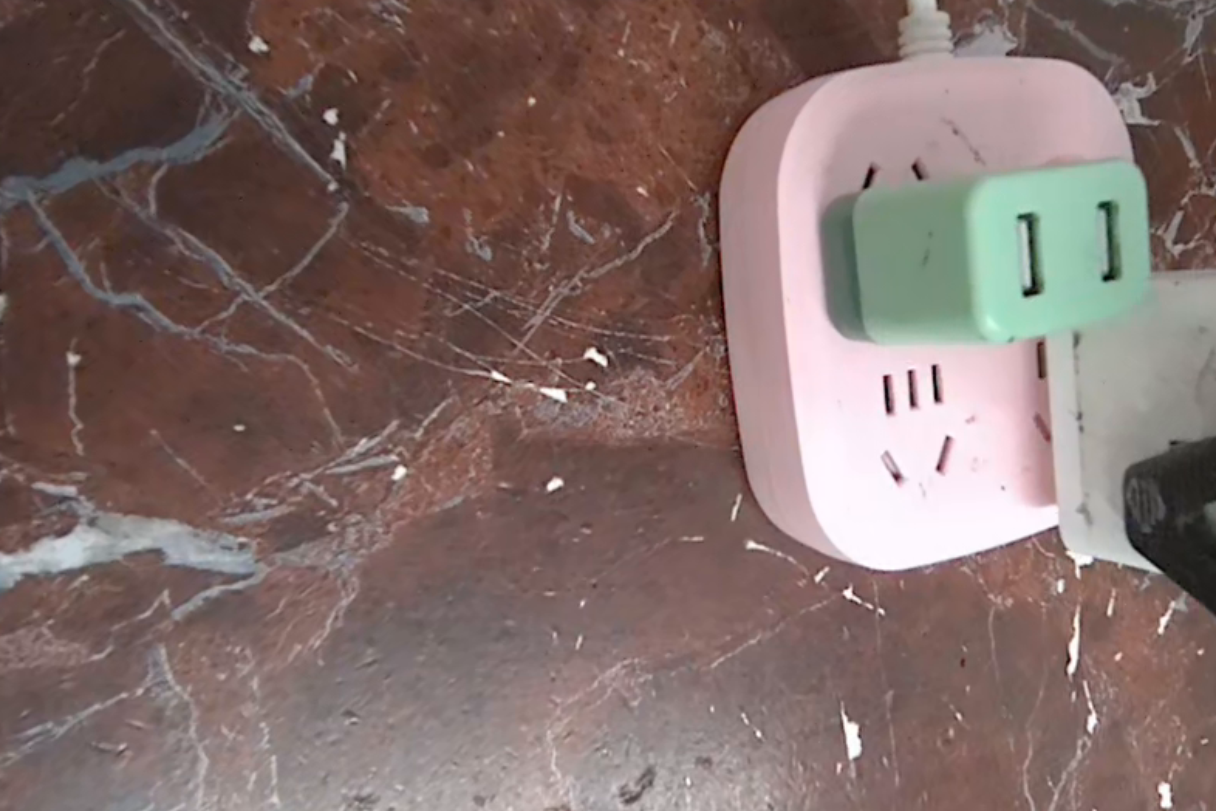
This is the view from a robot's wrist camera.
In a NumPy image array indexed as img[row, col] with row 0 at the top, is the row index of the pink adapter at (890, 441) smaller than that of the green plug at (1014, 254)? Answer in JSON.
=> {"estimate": "no"}
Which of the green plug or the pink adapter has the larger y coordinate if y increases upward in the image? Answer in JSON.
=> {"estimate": "the green plug"}
